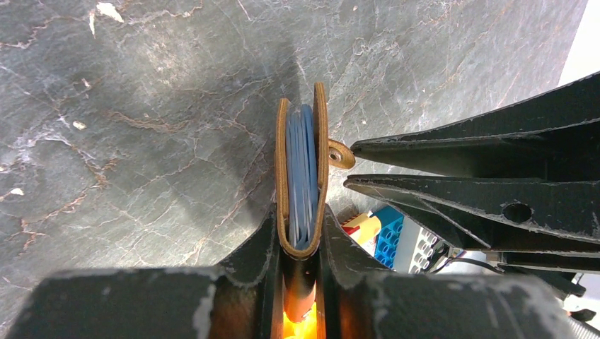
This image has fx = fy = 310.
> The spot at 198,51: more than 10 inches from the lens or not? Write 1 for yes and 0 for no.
0
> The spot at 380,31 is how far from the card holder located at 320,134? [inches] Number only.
4.5
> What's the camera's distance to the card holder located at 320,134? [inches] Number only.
4.6
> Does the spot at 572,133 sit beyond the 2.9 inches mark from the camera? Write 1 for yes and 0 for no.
1
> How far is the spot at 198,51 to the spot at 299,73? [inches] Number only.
2.2
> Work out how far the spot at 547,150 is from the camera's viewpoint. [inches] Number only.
4.9
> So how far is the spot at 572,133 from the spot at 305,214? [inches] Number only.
4.1
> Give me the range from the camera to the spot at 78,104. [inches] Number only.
4.3
